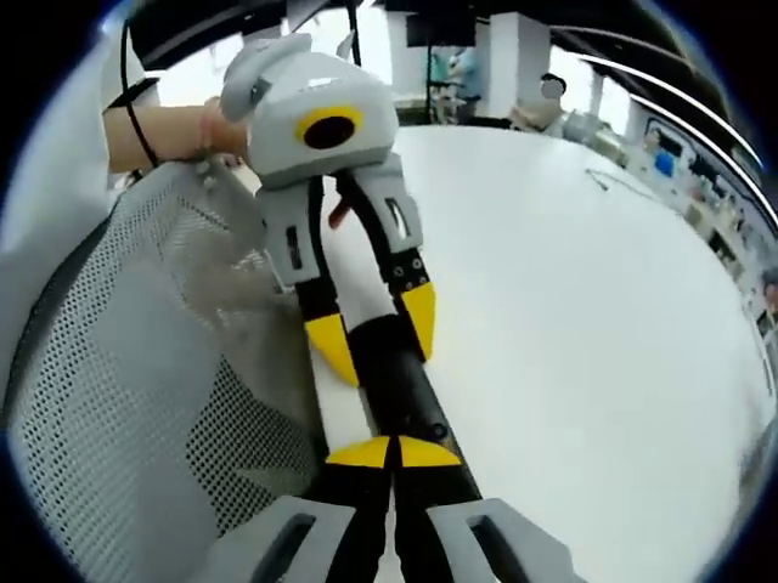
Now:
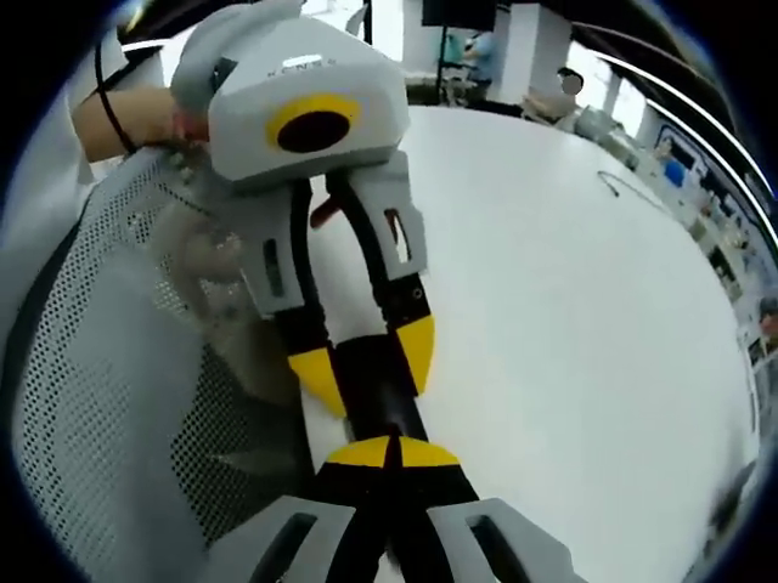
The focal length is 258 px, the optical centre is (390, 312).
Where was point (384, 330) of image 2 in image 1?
[391, 308]
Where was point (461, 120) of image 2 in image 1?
[451, 136]
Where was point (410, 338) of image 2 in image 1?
[414, 303]
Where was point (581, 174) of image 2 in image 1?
[570, 174]
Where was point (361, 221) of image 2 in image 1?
[366, 209]
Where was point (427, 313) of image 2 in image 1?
[427, 281]
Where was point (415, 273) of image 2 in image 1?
[413, 248]
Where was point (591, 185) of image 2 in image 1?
[580, 183]
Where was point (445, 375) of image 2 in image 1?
[452, 348]
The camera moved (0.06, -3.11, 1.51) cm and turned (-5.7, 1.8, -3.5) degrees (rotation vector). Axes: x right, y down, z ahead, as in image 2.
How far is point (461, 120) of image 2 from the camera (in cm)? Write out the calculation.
In image 1: (451, 136)
Lens distortion: too large to triangulate
Estimated depth ≈ 49.1 cm
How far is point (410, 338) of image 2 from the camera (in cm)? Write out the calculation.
In image 1: (414, 303)
Lens distortion: small
With the camera's turn undone = (414, 303) rotated by (5.7, -1.8, 3.5) degrees = (407, 278)
Disparity in y = 278 - 338 = -60 px
Pixels from centre = 278 - 312 = -34 px
Depth = (focal length · move down - pixels from centre · move ahead) / disparity = (258 · (-3.11) - (-34) · 1.51) / (-60) = (-802.38 - (-51.34)) / (-60) = -751.04 / (-60) = 12.5 cm
